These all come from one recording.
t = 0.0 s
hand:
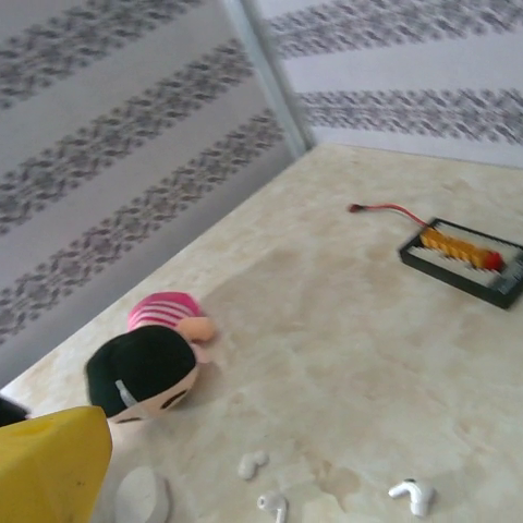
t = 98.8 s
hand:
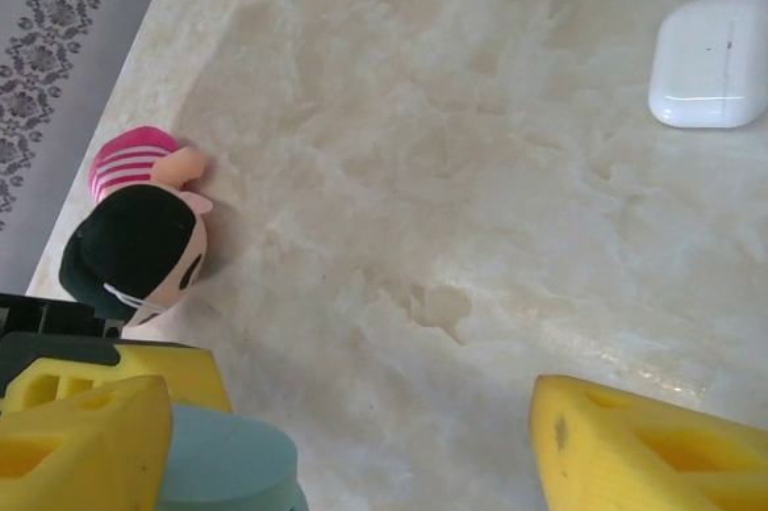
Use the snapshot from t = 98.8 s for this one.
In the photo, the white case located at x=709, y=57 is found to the right of the gripper.
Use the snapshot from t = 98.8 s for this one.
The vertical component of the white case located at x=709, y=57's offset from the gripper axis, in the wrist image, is 3.5 cm up.
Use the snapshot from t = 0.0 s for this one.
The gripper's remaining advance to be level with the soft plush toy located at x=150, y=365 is 26.8 cm.
